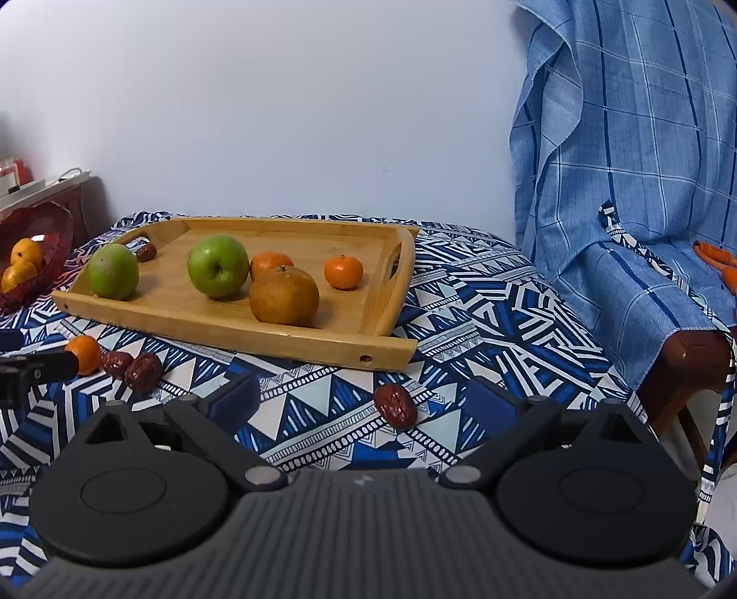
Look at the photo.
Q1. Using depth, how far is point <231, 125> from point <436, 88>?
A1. Roughly 38.7 cm

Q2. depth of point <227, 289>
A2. Roughly 27.8 cm

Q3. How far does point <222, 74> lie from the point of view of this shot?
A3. Roughly 52.0 cm

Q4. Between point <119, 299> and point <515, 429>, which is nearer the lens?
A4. Point <515, 429>

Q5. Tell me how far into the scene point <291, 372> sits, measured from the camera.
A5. Roughly 22.8 cm

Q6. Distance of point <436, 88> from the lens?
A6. Roughly 52.5 cm

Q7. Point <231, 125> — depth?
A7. Roughly 57.0 cm

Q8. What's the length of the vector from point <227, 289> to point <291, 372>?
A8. Roughly 10.1 cm

